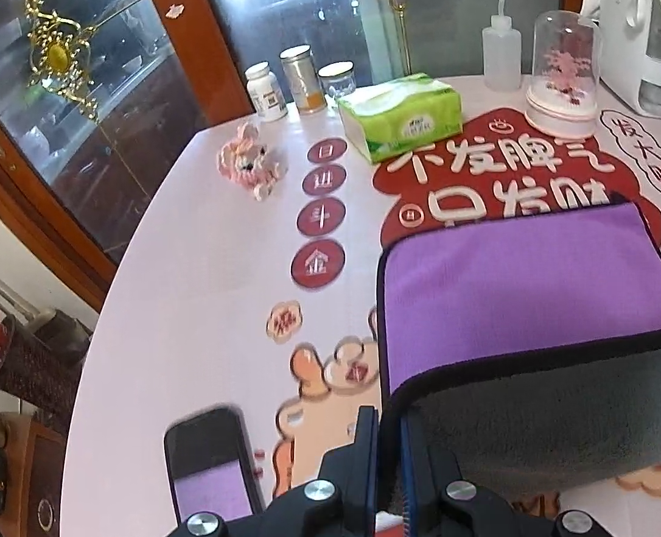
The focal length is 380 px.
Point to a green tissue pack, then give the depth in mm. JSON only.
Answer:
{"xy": [402, 115], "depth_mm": 414}

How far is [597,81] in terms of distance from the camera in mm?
365

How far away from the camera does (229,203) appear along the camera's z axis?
1.605 ft

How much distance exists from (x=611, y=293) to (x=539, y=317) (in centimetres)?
7.8

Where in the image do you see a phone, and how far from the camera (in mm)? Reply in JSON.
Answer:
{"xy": [213, 465], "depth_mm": 261}

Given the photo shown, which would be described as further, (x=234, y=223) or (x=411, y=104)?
(x=234, y=223)

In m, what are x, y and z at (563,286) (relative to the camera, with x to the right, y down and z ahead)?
(0.199, 0.010, 0.277)

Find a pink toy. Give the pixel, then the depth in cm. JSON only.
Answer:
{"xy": [252, 161], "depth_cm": 44.3}

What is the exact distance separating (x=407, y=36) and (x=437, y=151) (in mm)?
316

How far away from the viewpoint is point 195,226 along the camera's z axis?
48.0cm

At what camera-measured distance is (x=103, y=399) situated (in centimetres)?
34.9

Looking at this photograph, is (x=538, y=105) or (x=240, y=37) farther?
(x=240, y=37)

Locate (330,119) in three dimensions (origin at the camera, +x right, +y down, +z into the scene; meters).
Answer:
(-0.006, -0.238, 0.567)

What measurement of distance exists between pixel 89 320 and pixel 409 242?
4.561 feet

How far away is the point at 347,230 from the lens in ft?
1.286

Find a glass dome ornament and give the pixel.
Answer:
[563,72]

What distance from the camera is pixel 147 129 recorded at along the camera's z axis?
5.275 feet

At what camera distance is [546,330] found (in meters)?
0.258

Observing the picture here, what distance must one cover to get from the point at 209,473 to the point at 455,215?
13.09 inches

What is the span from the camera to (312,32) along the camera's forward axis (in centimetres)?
57.9

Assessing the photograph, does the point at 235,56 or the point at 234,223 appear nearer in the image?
the point at 234,223
